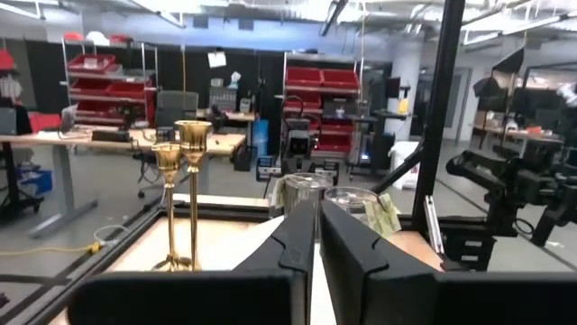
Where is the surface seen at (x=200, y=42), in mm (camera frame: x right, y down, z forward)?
(-1570, -2127, 5045)

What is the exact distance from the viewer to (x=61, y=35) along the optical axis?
15.617 feet

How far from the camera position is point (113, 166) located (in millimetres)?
4271

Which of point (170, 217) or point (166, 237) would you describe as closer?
point (170, 217)

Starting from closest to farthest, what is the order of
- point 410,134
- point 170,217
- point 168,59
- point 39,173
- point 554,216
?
1. point 170,217
2. point 554,216
3. point 39,173
4. point 410,134
5. point 168,59

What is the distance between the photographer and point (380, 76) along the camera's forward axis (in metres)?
4.626

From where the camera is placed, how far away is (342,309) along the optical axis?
77 mm

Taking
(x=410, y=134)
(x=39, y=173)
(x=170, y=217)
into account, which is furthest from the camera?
(x=410, y=134)

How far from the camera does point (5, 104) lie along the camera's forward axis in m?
2.210

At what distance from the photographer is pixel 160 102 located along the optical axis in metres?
3.226

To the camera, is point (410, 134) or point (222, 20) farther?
point (222, 20)

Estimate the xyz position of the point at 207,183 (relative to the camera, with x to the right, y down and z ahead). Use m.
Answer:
(-0.907, 0.198, 3.184)

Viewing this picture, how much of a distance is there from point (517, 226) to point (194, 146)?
0.962m

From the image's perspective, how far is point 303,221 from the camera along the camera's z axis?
85mm

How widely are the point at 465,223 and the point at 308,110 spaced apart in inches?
159.06

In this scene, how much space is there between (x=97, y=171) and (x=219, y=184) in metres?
1.840

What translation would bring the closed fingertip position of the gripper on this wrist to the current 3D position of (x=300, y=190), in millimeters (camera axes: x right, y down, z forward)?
(4, 19, 325)

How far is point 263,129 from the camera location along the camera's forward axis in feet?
15.676

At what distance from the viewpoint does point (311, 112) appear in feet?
15.463

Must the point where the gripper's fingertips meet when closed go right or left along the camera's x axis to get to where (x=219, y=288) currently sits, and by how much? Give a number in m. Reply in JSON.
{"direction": "left", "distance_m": 0.019}

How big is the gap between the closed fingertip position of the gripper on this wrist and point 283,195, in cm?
36.5

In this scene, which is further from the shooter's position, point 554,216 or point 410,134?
point 410,134

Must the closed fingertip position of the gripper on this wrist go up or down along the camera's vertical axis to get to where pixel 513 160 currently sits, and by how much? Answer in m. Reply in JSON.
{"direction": "up", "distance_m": 0.033}

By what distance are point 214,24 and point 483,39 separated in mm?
4463

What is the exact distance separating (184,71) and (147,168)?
6.317 ft

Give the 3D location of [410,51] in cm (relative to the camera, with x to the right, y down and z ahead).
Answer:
(199.6, -189.2, 483.9)

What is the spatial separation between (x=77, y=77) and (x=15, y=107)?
10.101 feet
